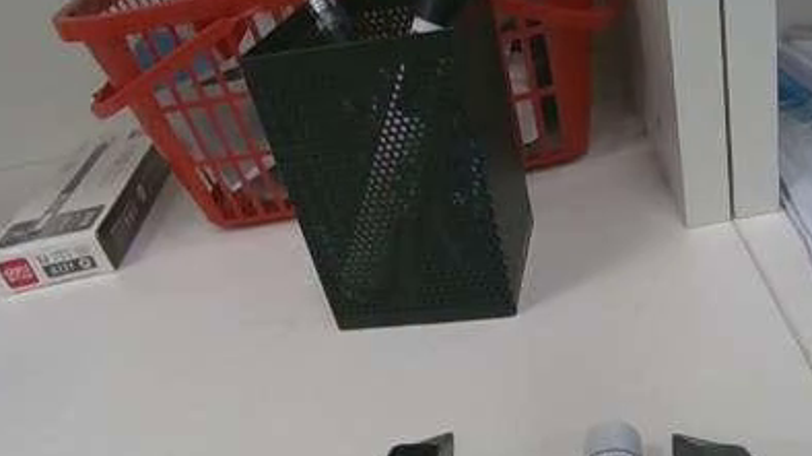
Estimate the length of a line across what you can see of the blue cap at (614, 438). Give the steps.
Physical size ≈ 1.5 cm
Opposite edges: (586, 437), (639, 439)
Size in the image = √((639 - 586)² + (439 - 437)²) = 53 px
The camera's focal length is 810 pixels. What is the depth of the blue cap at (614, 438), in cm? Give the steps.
Distance = focal length × physical size / size in the image = 810 × 1.5 / 53 = 22.9 cm
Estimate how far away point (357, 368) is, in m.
0.296
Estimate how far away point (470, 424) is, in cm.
26.1
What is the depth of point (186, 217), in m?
0.430
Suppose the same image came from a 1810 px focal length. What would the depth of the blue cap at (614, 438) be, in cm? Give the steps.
Distance = focal length × physical size / size in the image = 1810 × 1.5 / 53 = 51.2 cm
